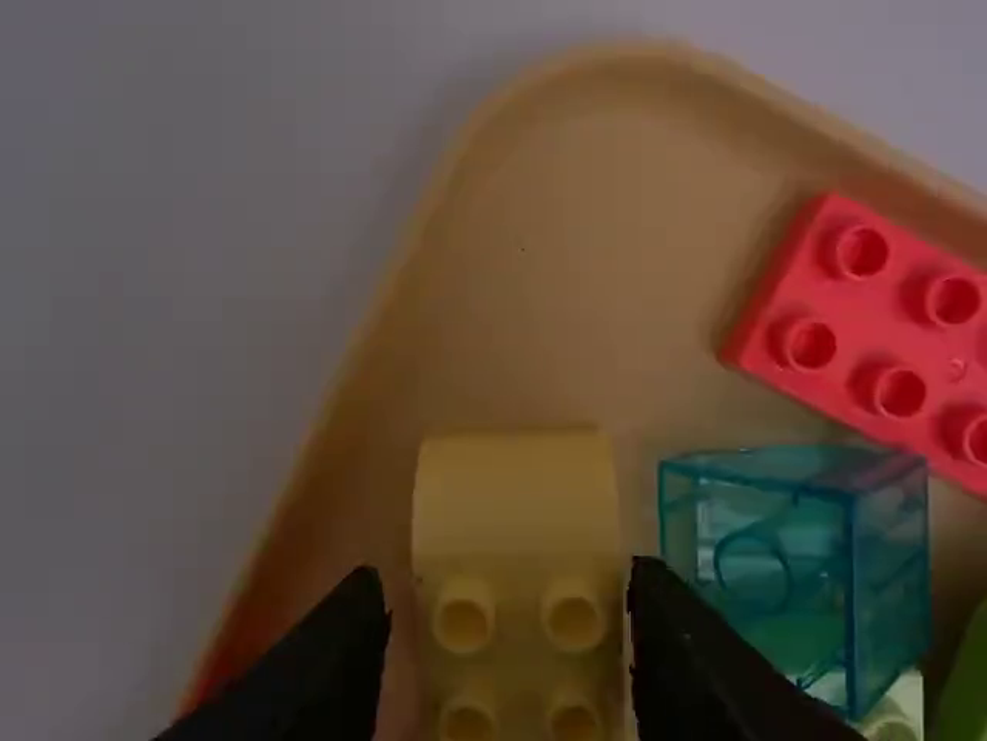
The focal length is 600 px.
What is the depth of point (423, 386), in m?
0.108
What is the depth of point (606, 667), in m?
0.080
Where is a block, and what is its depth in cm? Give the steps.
Location: (518, 562)
Endpoints: (417, 585), (623, 585)
Span in the image = 623 - 417 = 206 px
Physical span ≈ 2.8 cm
Distance from the camera = focal length * physical span / span in the image = 600 * 2.8 / 206 = 8.2 cm
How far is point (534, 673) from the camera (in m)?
0.079
